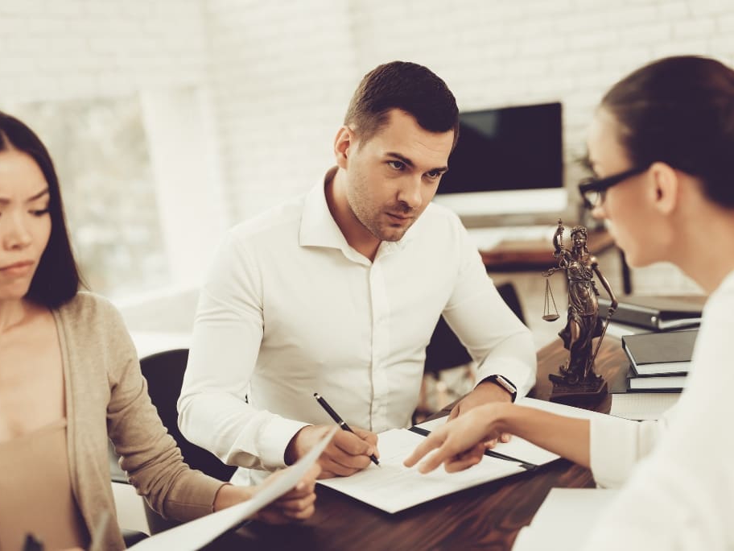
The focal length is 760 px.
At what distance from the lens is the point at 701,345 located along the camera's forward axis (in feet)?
2.53

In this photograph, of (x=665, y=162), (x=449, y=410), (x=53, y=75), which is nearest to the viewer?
(x=665, y=162)

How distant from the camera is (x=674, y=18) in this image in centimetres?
369

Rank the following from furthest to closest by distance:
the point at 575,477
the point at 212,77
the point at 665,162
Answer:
the point at 212,77 → the point at 575,477 → the point at 665,162

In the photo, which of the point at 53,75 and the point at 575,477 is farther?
the point at 53,75

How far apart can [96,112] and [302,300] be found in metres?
2.78

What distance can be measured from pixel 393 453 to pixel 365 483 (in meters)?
0.12

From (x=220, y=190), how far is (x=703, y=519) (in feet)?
13.6

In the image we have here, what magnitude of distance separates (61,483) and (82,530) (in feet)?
0.31

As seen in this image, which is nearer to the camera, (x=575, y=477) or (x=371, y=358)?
(x=575, y=477)

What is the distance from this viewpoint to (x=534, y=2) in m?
3.97

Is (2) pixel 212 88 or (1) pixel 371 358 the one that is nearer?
(1) pixel 371 358

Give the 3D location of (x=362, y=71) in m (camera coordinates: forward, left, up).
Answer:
(4.46, 0.03, 1.20)

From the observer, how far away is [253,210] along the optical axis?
4644 mm

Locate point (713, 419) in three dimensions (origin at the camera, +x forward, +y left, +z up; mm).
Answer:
(717, -328, -136)

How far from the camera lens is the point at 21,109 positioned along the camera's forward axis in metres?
3.65

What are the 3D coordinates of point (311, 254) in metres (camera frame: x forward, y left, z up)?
(1.69, 0.12, 0.05)

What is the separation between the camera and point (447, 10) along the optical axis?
4.19m

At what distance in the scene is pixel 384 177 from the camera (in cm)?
159

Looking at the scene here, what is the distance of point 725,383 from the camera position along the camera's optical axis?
727 millimetres

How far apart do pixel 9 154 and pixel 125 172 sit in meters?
3.13

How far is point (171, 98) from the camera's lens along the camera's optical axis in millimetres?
4433

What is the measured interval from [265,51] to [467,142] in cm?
134
